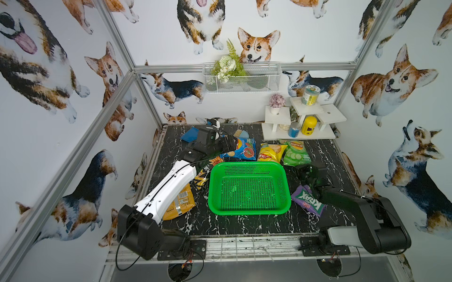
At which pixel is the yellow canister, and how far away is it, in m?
(309, 124), 1.085 m
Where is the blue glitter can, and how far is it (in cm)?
(294, 129), 109.7 cm
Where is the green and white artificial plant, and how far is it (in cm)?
(229, 65), 79.3 cm
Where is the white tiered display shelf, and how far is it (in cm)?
(297, 121), 114.5 cm
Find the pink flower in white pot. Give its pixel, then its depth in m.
(276, 100), 0.998 m
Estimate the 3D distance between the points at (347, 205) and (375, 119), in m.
0.551
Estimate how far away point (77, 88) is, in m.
0.614
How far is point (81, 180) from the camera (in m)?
0.618
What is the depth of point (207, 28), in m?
0.817
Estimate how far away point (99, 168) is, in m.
0.705
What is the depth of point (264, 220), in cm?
83.2
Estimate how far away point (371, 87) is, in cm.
88.3
